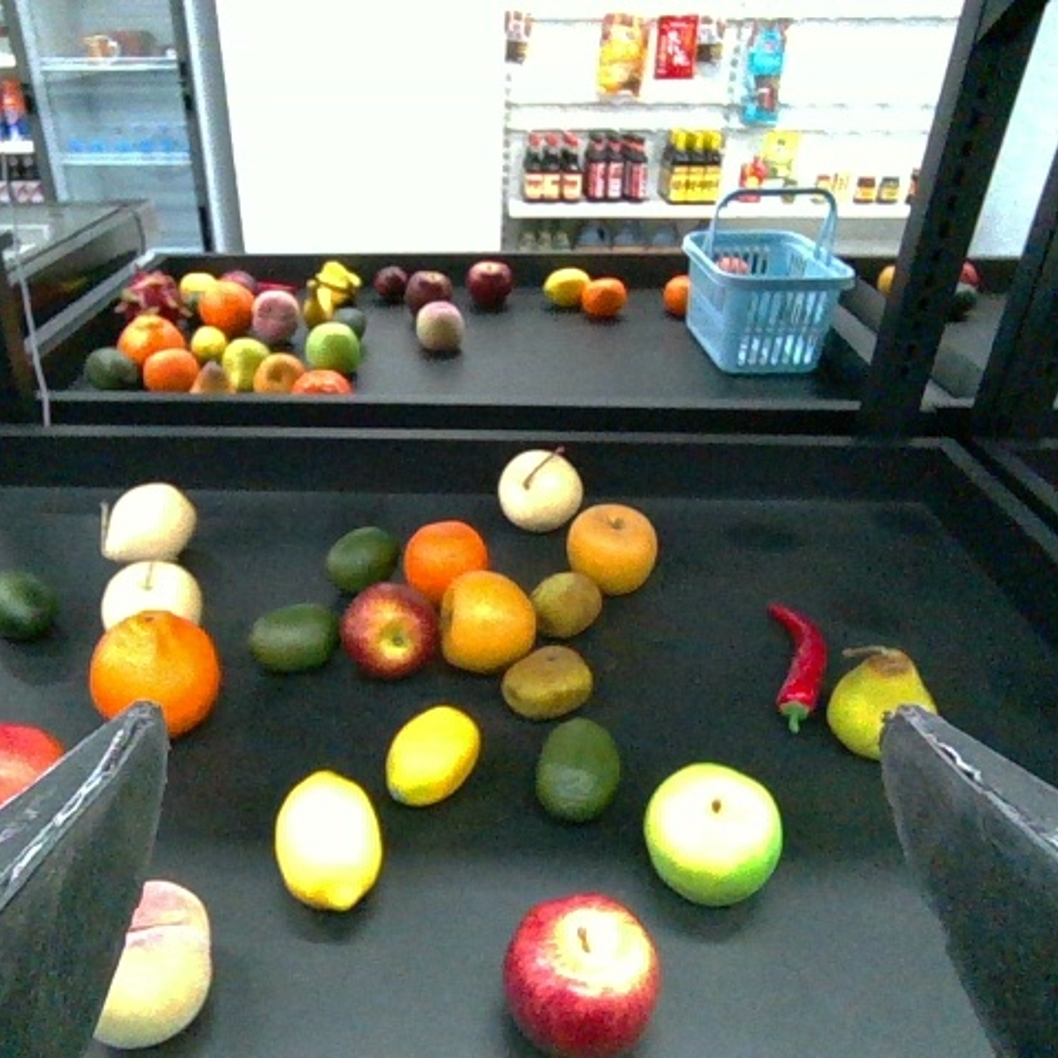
The camera sees the chili at a depth of 728 mm.
The green apple lies at roughly 540 mm from the camera.
The avocado measures 57 mm across.
The width across the green apple works out to 85 mm.
